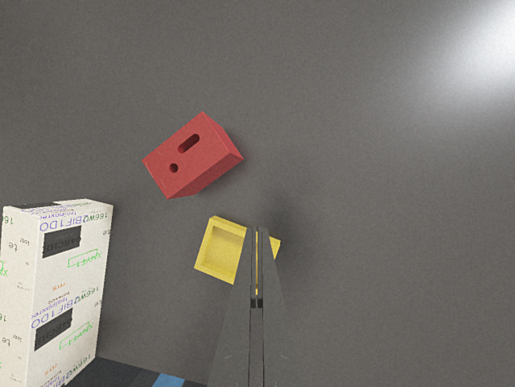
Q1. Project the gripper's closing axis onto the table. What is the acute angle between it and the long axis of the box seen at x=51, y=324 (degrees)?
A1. 79°

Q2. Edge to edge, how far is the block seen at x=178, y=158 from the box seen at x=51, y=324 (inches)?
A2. 3 inches

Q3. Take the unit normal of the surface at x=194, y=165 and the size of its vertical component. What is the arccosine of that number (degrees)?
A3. 0°

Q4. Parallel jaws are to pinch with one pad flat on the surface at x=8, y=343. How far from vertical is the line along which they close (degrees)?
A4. 0°

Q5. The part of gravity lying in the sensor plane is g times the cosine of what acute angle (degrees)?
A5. 81°

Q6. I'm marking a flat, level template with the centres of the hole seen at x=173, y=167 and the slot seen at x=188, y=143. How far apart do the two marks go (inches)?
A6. 1 inch

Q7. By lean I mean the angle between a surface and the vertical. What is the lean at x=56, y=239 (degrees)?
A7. 0°

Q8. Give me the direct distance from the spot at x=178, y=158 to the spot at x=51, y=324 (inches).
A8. 8 inches

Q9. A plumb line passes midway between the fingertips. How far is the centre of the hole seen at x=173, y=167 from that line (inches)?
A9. 3 inches

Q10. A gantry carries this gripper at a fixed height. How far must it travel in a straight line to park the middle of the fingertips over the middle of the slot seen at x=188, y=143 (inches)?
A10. 3 inches

